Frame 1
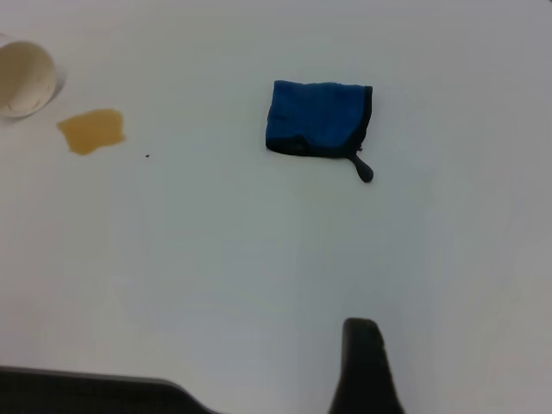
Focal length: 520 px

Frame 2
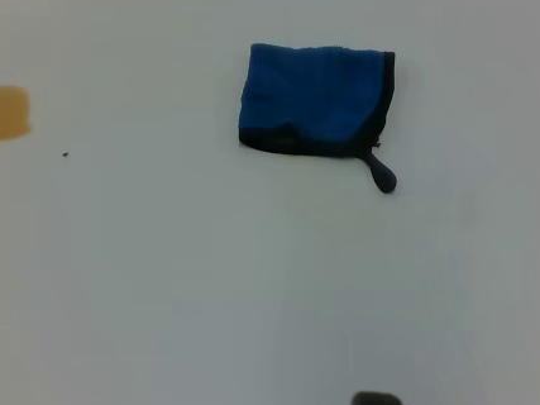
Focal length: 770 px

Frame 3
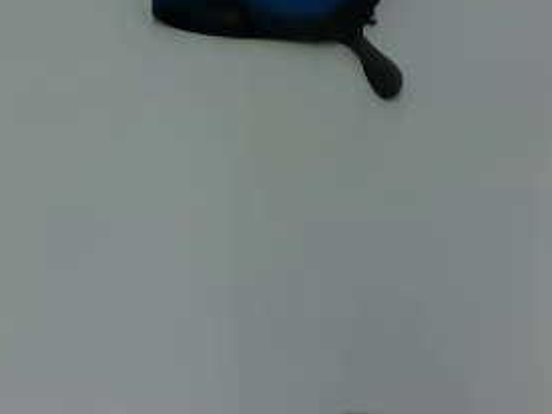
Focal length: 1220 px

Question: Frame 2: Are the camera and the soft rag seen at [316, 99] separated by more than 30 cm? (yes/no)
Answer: Yes

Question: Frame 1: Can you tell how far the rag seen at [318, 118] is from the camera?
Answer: 60.9 cm

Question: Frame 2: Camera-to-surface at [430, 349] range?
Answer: 50.7 cm

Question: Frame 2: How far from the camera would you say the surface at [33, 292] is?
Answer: 52.5 cm

